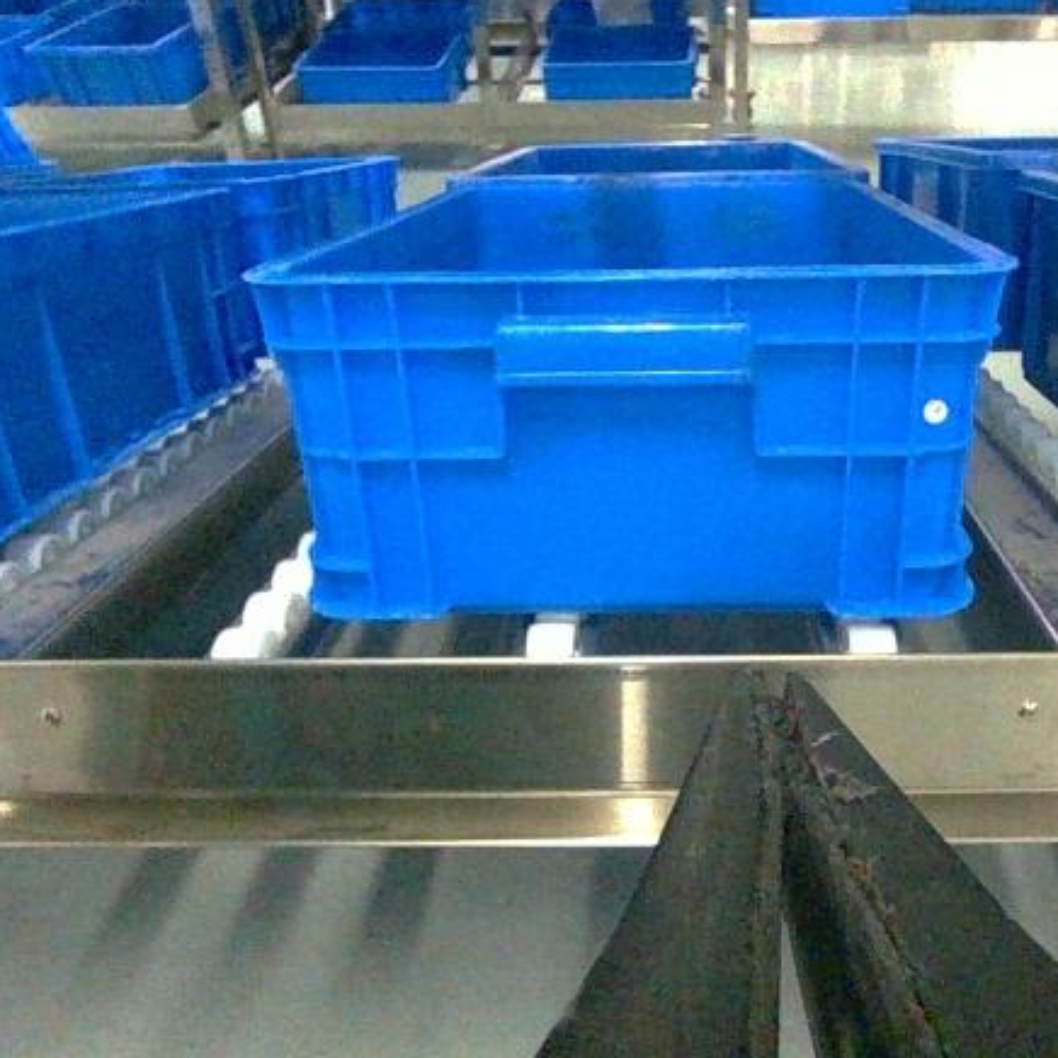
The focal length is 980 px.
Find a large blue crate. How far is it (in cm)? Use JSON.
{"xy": [697, 401], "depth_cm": 39.9}
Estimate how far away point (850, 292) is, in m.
0.38
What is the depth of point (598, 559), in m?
0.43
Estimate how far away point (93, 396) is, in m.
0.63
